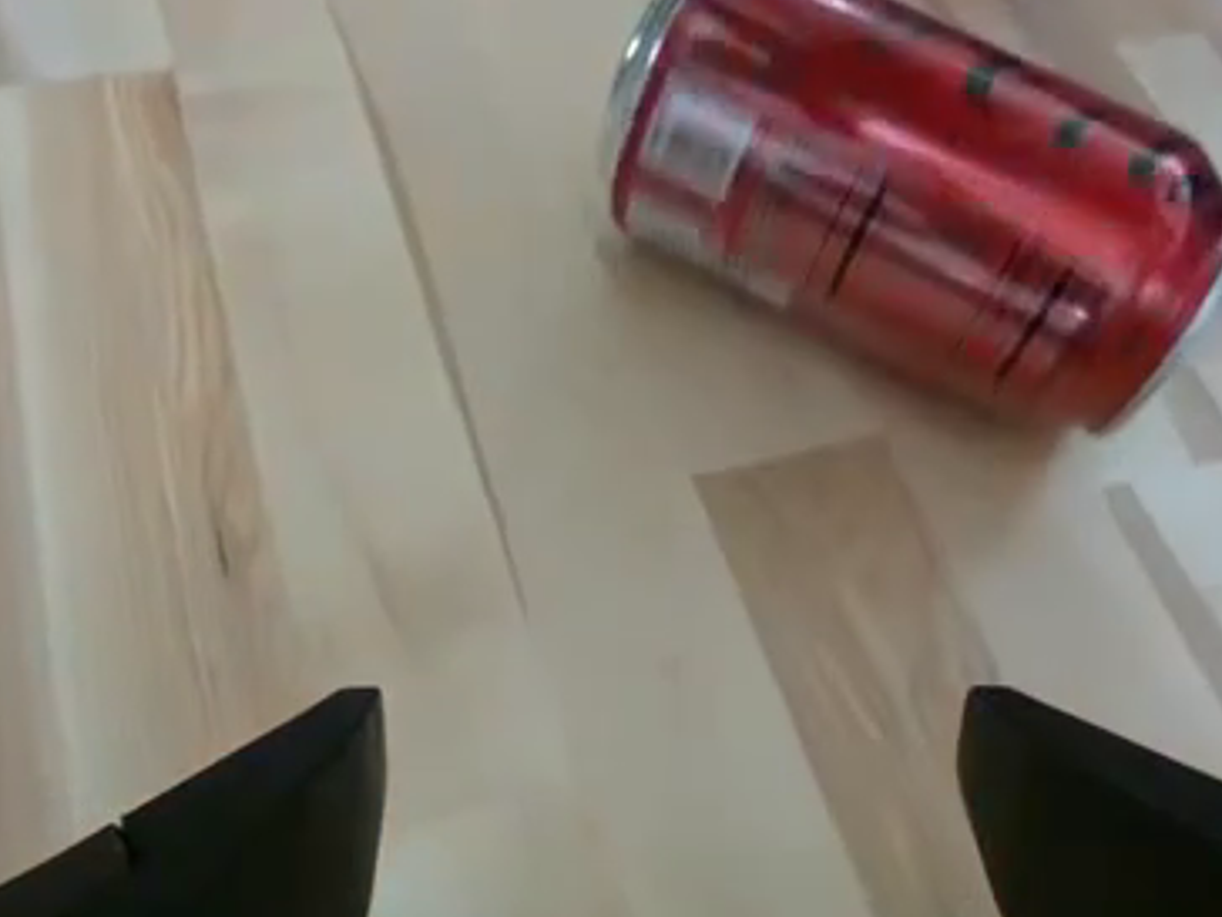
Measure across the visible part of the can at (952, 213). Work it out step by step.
Physical size: about 12.8 cm
Edge pixels: (623, 63), (1200, 327)
Size in the image = sqrt((1200 - 623)^2 + (327 - 63)^2) = 635 px
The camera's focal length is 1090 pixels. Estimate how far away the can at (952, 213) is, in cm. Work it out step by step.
Depth = focal length * physical size / size in the image = 1090 * 12.8 / 635 = 22.0 cm
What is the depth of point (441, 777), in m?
0.197
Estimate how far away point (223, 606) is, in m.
0.207
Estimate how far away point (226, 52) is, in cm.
28.2
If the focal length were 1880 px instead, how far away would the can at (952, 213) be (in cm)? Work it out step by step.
Depth = focal length * physical size / size in the image = 1880 * 12.8 / 635 = 37.9 cm
